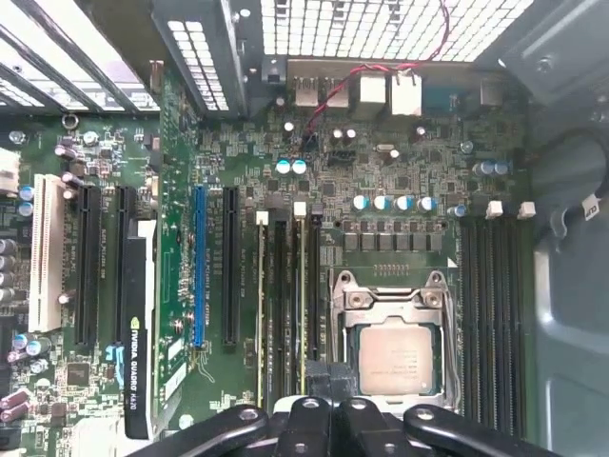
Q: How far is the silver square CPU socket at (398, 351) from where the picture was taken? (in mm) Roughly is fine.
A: 220 millimeters
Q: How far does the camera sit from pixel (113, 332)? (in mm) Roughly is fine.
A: 212 millimeters
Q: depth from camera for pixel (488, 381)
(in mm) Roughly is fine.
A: 226 millimeters
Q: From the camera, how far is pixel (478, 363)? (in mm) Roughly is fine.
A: 228 millimeters
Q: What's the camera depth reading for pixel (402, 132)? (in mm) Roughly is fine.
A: 233 millimeters
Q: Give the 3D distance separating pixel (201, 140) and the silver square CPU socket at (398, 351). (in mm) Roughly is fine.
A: 171 millimeters
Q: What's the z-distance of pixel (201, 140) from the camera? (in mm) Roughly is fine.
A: 227 millimeters
